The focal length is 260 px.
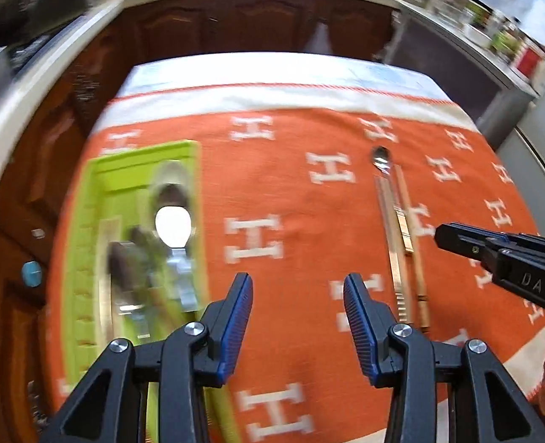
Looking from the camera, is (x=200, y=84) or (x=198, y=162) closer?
(x=198, y=162)

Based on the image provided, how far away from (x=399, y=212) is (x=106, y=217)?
310 mm

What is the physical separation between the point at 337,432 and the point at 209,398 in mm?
103

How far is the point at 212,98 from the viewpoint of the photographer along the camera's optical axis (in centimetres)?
33.7

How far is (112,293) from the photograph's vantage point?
0.630 ft

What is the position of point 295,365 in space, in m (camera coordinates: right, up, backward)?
(0.016, -0.113, -0.181)

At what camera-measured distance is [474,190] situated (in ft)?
0.947

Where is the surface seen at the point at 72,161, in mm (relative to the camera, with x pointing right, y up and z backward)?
(-426, 122, -419)

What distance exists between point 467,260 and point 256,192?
0.816 ft

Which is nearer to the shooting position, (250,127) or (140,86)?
(250,127)

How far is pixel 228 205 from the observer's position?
0.250 m

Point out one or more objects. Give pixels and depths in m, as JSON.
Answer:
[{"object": "green tray", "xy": [85, 250], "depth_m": 0.187}]

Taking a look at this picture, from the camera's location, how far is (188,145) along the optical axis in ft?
0.749

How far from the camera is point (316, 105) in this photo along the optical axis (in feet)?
1.115

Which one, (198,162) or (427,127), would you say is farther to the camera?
(427,127)

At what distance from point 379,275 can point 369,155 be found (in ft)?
0.505

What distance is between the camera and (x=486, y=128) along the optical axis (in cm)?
55.3

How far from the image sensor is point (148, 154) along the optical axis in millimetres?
226
